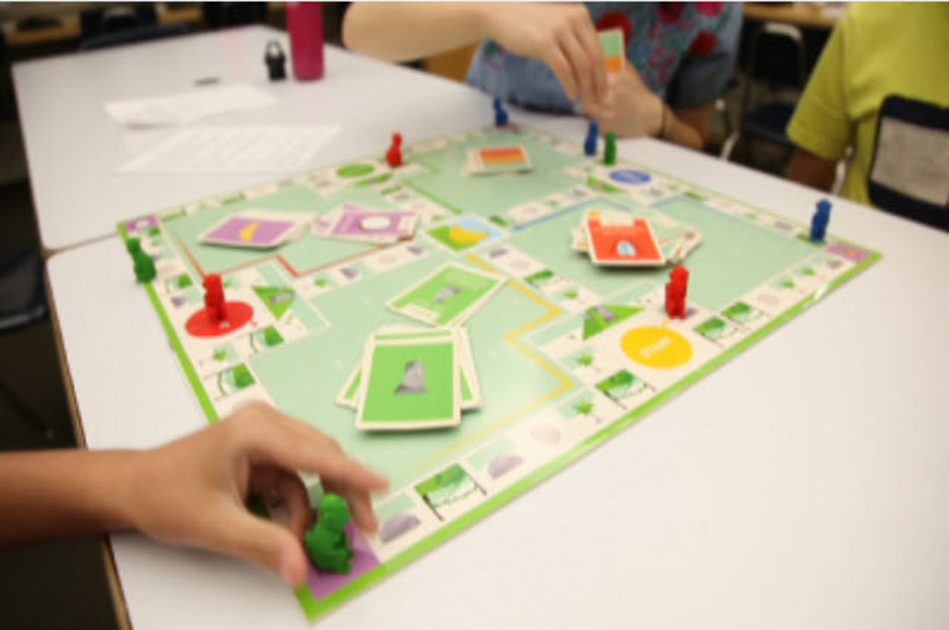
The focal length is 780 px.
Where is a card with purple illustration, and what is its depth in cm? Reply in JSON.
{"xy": [257, 229], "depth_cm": 64.9}
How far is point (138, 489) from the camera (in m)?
0.409
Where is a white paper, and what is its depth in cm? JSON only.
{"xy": [235, 150], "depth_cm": 83.0}
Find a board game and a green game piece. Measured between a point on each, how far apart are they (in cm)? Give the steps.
Board game: pixel (469, 315), depth ≈ 54.4 cm
Green game piece: pixel (331, 537), depth ≈ 38.1 cm
Gap in the image plane ≈ 12.7 cm
Depth gap = 54.4 - 38.1 = 16.3 cm
Straight-line distance = sqrt(gap in the image plane^2 + depth gap^2) = sqrt(12.7^2 + 16.3^2) = 20.7 cm
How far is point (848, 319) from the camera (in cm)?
54.5
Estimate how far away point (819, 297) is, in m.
0.564
